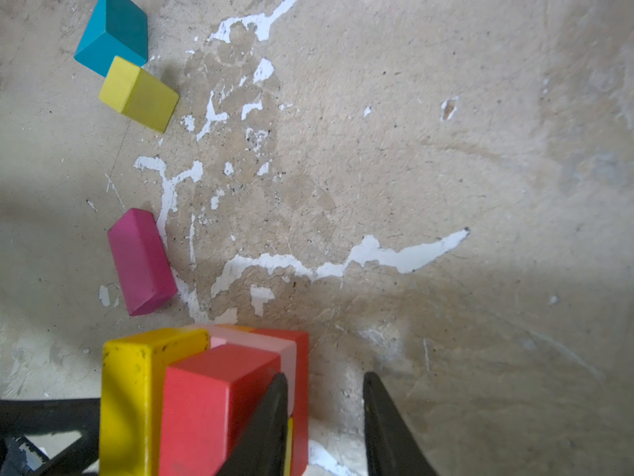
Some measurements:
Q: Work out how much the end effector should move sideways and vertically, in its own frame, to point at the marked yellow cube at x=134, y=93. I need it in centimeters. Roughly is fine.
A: left 12 cm and up 9 cm
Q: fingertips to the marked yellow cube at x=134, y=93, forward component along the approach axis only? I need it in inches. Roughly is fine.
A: approx. 5 in
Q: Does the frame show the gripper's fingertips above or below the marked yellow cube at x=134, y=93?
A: below
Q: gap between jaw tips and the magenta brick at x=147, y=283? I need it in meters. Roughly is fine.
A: approx. 0.13 m
